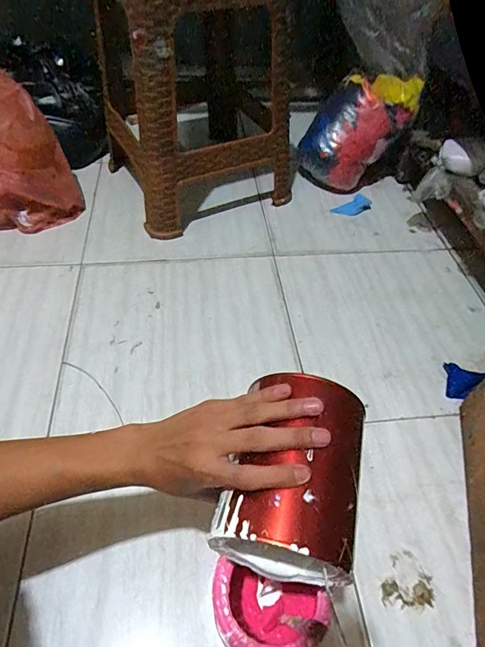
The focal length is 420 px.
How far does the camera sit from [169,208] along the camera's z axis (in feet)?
2.978

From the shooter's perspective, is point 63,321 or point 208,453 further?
point 63,321

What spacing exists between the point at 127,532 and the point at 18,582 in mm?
133

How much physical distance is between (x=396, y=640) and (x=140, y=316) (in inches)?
23.57

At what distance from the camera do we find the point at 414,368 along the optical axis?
2.366 feet

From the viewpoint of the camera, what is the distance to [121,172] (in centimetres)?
103.7

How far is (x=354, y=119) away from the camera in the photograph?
0.978 meters

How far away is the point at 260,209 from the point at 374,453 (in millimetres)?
632

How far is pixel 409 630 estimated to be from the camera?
480 millimetres

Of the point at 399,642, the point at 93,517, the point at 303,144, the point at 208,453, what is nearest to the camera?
the point at 208,453

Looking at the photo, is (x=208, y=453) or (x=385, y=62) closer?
(x=208, y=453)

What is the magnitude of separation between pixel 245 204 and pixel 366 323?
44.0 centimetres

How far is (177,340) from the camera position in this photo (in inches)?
29.09

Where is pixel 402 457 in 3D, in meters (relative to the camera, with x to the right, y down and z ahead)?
(0.235, 0.197, 0.611)

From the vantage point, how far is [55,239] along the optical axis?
2.969ft

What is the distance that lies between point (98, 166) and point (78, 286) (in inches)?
18.10

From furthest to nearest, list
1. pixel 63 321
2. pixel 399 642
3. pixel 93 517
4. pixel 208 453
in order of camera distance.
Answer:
pixel 63 321 → pixel 93 517 → pixel 399 642 → pixel 208 453

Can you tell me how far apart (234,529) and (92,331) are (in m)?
0.535

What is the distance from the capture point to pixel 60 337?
728 millimetres

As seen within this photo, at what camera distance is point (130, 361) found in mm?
702

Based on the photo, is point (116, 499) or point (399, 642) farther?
point (116, 499)

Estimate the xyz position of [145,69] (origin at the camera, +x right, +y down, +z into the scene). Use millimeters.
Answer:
(-167, -438, 719)

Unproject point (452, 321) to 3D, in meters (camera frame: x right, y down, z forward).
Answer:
(0.402, -0.004, 0.798)
